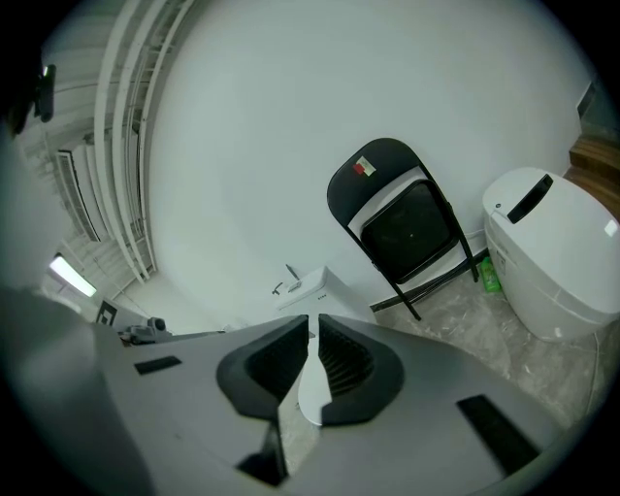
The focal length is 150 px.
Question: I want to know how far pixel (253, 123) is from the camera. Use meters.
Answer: 0.591 meters

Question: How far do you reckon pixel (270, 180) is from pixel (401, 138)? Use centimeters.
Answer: 67.9 centimeters

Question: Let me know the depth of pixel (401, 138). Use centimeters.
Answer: 47.8 centimeters

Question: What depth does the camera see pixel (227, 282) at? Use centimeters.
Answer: 143.7 centimeters

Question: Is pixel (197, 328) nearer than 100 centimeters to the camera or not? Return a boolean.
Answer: False

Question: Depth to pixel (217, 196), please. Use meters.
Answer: 0.903 meters

